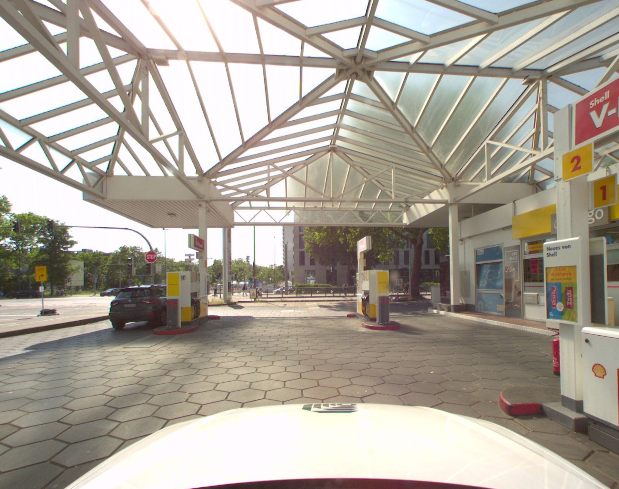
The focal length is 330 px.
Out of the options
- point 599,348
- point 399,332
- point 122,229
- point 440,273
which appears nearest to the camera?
point 599,348

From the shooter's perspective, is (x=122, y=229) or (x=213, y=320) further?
(x=122, y=229)

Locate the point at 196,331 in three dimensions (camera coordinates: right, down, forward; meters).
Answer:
(-3.53, 2.71, 10.31)

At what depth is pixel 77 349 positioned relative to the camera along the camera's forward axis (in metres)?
7.66

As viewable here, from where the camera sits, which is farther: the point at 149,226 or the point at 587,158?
the point at 149,226

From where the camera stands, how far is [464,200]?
48.1 ft

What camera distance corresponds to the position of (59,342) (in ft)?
30.0

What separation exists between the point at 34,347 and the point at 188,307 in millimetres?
4023

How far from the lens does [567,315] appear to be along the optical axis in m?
3.27

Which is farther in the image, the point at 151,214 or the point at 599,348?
the point at 151,214

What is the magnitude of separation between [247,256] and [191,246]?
45.7 meters

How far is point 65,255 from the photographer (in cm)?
6702

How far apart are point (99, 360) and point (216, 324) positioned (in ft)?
18.4

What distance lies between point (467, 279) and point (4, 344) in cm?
1663

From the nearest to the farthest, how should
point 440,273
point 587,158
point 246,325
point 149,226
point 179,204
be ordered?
point 587,158
point 246,325
point 179,204
point 440,273
point 149,226

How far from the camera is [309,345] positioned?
7.58 meters

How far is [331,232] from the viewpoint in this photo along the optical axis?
86.8ft

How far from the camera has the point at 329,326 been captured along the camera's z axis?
10.8 metres

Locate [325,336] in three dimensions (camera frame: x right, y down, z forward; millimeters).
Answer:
(448, 2476, 8781)

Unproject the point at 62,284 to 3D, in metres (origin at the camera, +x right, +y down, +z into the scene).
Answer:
(-47.95, 7.81, 66.17)

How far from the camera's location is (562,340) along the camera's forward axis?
3.35 metres

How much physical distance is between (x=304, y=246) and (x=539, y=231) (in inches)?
2695

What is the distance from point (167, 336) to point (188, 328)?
2.94ft
